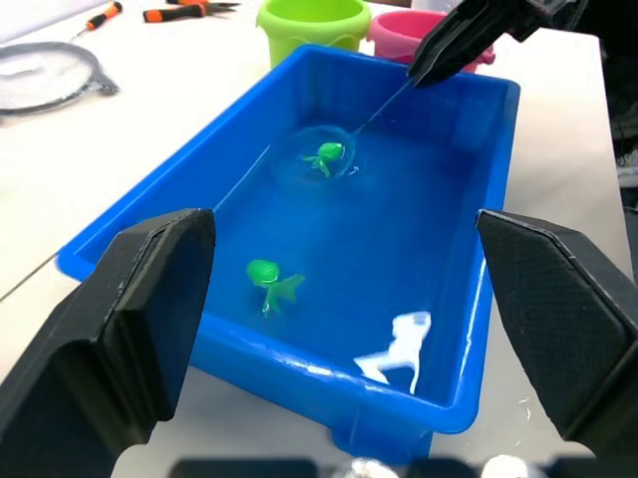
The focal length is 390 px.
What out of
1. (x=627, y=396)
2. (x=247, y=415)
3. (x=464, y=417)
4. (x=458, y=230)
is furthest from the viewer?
(x=458, y=230)

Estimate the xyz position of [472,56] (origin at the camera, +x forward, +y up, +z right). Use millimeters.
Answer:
(258, 122, 105)

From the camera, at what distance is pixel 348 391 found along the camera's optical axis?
0.14 m

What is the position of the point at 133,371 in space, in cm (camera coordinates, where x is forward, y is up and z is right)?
(6.1, -2.1, -2.9)

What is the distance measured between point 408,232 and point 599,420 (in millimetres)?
220

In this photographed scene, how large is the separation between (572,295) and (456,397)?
8.9 cm

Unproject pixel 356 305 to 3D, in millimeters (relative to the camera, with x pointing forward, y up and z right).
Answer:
(236, -41, 25)

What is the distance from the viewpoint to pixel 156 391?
0.215 feet

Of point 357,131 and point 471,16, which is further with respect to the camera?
point 357,131

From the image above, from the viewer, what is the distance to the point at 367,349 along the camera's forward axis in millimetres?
217

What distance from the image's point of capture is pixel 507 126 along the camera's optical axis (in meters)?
0.25

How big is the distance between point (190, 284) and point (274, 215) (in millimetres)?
211

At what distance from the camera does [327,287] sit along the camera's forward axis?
244 mm

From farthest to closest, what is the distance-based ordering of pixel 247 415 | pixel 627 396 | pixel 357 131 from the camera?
pixel 357 131 → pixel 247 415 → pixel 627 396

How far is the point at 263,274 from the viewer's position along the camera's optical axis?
0.761 feet

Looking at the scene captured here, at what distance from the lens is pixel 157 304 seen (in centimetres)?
6.2

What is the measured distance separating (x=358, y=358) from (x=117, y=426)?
165 millimetres

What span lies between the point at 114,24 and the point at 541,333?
71.7cm

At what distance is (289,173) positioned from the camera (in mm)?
322

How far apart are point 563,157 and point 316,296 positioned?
30.2 cm

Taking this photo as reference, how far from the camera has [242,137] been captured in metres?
0.28

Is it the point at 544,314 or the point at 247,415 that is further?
the point at 247,415

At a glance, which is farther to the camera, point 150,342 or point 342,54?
point 342,54
